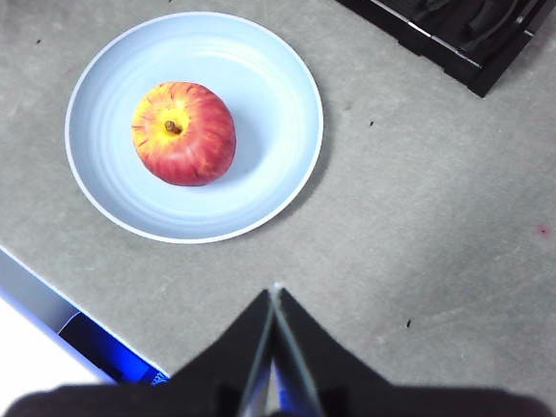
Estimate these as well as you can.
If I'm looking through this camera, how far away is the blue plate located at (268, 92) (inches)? 14.8
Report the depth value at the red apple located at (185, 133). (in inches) 11.4
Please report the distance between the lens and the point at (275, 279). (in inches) 13.1
